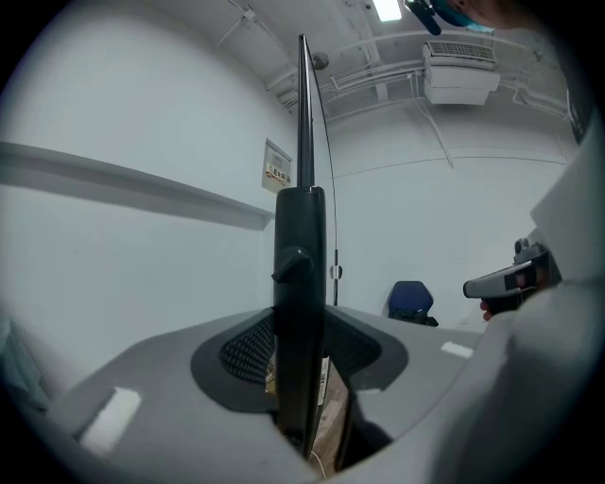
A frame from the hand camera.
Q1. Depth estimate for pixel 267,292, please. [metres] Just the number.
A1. 1.295

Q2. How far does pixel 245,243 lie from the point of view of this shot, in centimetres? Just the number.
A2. 117.9

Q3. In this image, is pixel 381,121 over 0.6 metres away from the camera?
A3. Yes.

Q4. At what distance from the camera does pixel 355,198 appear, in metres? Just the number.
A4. 1.714

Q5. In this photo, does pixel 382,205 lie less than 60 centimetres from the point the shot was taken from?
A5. No.

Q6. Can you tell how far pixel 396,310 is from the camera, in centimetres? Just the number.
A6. 117.0

